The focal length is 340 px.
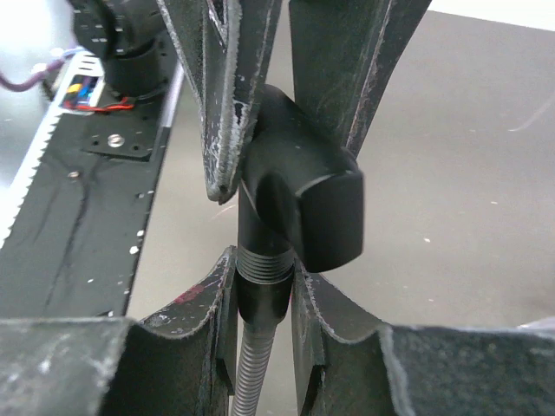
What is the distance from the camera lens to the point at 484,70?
495 millimetres

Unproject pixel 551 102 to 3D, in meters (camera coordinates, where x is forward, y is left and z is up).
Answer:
(0.483, -0.394, 0.156)

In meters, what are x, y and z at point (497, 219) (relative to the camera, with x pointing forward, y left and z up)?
(0.381, -0.249, -0.010)

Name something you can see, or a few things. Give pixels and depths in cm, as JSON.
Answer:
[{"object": "threaded collar", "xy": [263, 287], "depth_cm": 11.7}]

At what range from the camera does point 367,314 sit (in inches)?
3.27

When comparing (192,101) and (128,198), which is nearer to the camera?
(128,198)

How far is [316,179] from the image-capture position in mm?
60

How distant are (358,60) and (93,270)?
29.5cm

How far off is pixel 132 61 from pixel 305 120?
1.040 ft

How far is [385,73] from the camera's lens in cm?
8.3

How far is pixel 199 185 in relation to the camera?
35.1 cm

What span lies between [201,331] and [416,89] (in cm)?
47.9

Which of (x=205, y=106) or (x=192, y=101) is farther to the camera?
(x=192, y=101)

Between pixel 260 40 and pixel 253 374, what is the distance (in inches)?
5.29

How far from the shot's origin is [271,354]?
289 millimetres

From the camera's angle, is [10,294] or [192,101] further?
[192,101]

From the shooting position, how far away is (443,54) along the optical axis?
19.69 inches

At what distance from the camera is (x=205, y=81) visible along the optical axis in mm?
91
